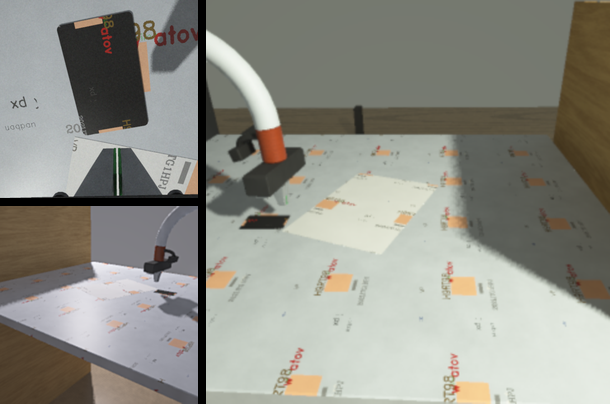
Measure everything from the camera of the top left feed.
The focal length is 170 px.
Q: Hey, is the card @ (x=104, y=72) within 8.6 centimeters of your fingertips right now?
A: yep
